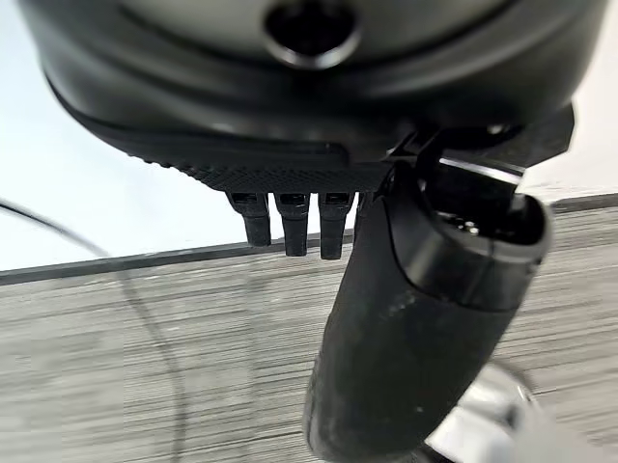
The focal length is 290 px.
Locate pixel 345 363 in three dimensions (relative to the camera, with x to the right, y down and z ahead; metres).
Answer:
(0.006, 0.031, 0.075)

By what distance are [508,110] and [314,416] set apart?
9.5 cm

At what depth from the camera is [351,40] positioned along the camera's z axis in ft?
0.139

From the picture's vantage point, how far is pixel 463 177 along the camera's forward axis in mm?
58

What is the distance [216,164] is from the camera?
62 millimetres

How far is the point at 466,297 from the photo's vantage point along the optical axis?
0.054 m

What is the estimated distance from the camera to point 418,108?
0.171ft

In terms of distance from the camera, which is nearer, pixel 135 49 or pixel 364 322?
pixel 135 49

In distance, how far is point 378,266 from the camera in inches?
2.48

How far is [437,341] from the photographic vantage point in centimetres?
6.1

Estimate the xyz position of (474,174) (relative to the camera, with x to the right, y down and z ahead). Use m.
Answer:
(0.030, -0.013, 0.057)

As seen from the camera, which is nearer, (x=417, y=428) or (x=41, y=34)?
(x=41, y=34)

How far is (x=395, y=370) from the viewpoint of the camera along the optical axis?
0.226 feet

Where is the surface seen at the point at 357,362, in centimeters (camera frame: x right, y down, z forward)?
(0.9, 3.0, 7.2)

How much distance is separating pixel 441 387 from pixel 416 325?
0.018m

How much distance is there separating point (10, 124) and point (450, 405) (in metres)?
0.345

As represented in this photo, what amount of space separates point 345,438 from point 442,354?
0.045m

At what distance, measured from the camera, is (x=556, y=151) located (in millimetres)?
62

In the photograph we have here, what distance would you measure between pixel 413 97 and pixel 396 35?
0.44 inches

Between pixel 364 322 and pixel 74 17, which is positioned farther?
pixel 364 322

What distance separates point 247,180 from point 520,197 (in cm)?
6.4
